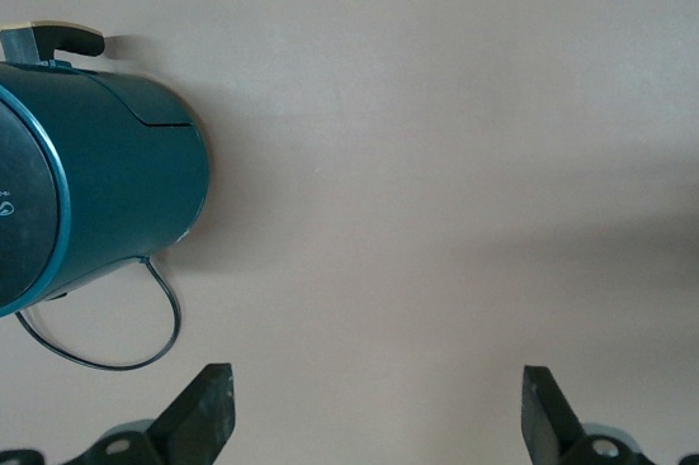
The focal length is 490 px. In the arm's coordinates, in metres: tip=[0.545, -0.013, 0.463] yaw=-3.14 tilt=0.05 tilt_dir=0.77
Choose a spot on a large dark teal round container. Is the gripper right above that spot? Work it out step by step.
Large dark teal round container: pixel (104, 159)
Where the gripper would land: (414, 215)
Gap right in the picture: about -0.256 m
Gap up in the picture: about 0.080 m
Picture right, in the arm's axes = (cos(yaw), sin(yaw)) = (cos(-3.14), sin(-3.14)) = (-1.000, -0.002)
Picture up, in the arm's axes = (-sin(yaw), cos(yaw)) = (0.002, -1.000)
Move = gap right * picture right + gap up * picture up = -0.256 * (-1.000, -0.002) + 0.080 * (0.002, -1.000) = (0.256, -0.079) m
Target = tip + move = (0.545, -0.013) + (0.256, -0.079) = (0.801, -0.092) m
Distance to move = sqrt(0.256^2 + (-0.079)^2) = 0.268 m
Lined up (within 0.02 m)? 0.268 >= 0.02, so no
